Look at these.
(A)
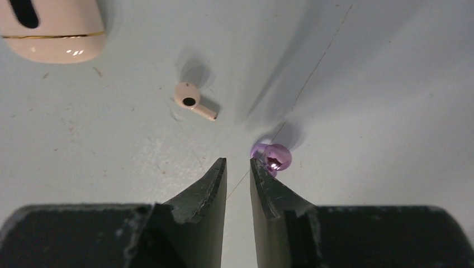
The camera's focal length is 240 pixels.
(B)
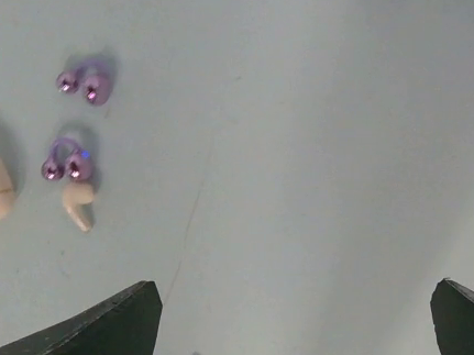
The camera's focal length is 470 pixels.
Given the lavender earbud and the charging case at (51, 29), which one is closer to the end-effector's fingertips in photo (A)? the lavender earbud
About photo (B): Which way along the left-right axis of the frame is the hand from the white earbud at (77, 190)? right
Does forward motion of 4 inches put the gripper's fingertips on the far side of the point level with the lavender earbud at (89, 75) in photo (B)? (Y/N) N
